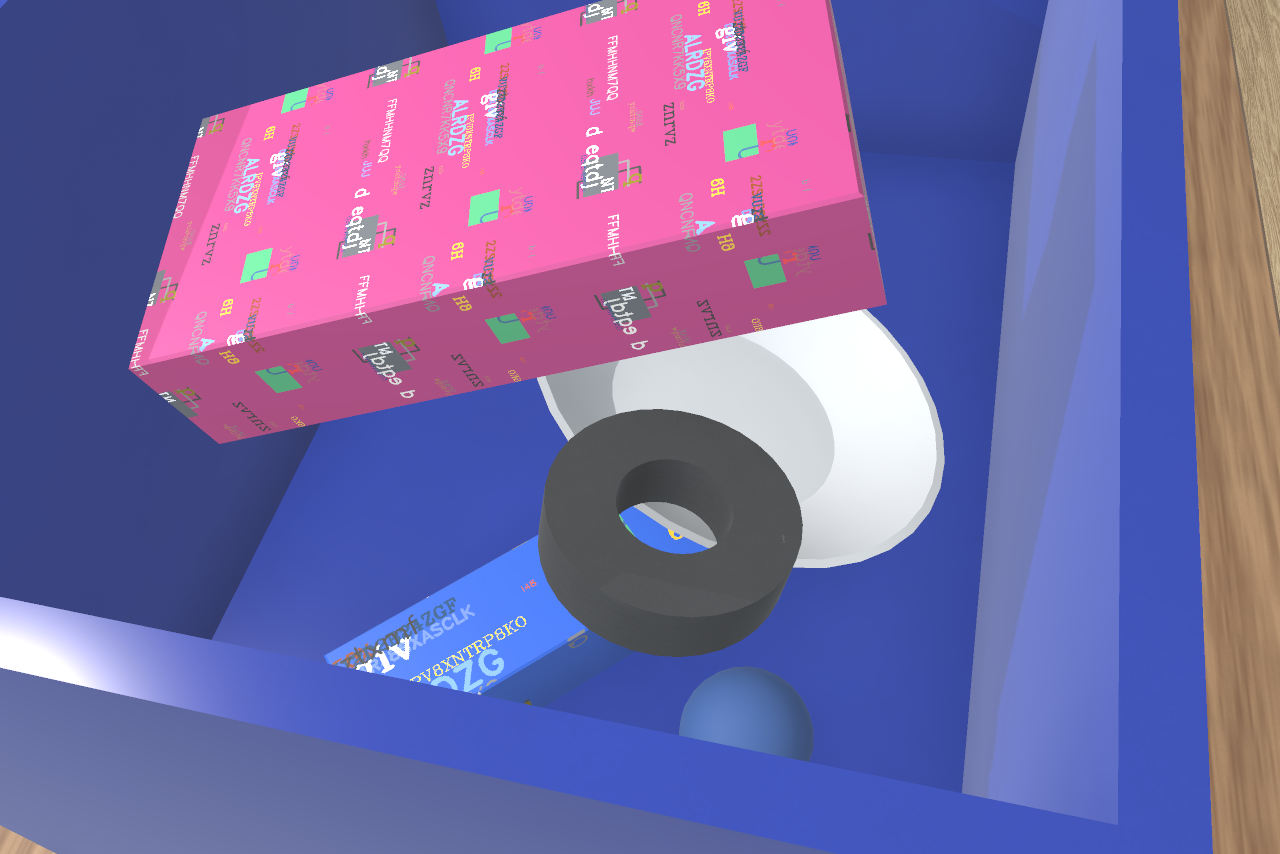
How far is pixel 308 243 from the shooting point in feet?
0.865

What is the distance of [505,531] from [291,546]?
0.087 meters

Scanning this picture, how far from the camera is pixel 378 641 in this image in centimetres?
37.2

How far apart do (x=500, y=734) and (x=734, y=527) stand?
0.472ft

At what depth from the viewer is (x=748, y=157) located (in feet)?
0.763

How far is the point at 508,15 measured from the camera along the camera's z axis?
0.524 metres

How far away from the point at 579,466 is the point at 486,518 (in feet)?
0.489

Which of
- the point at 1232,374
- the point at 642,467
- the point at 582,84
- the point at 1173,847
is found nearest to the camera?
the point at 1173,847

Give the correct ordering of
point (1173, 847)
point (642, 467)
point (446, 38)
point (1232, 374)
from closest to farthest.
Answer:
point (1173, 847)
point (642, 467)
point (1232, 374)
point (446, 38)

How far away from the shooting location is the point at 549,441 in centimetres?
45.7

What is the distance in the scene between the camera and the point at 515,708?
0.159 metres

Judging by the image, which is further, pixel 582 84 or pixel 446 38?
pixel 446 38

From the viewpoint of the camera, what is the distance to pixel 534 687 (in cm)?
37.4

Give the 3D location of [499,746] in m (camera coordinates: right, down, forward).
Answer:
(-0.020, 0.045, 0.156)

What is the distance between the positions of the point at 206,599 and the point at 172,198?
0.149 meters

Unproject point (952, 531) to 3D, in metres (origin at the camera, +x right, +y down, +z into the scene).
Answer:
(0.117, 0.039, 0.411)

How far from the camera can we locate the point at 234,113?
0.998 ft

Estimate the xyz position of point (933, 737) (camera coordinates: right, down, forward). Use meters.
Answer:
(0.098, 0.103, 0.367)

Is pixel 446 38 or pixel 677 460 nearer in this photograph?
pixel 677 460

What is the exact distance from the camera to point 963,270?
486 mm

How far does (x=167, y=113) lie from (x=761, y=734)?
0.897 ft

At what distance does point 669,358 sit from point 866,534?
0.095m

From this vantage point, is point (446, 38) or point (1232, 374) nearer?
point (1232, 374)
